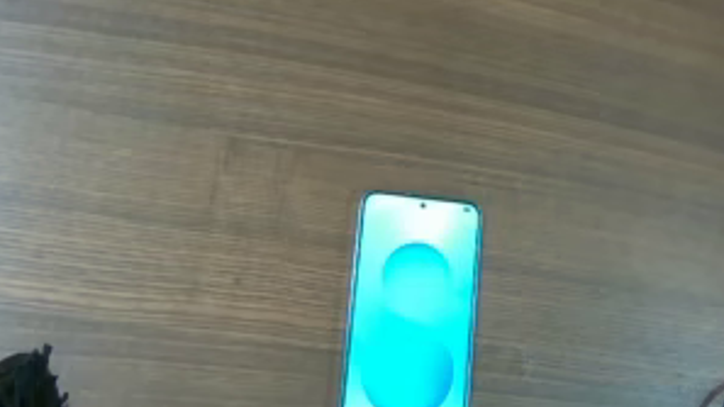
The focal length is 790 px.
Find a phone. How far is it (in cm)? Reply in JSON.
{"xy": [420, 232], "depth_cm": 44.2}
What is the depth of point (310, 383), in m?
0.417
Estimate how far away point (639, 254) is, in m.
0.493
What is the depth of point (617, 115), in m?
0.506
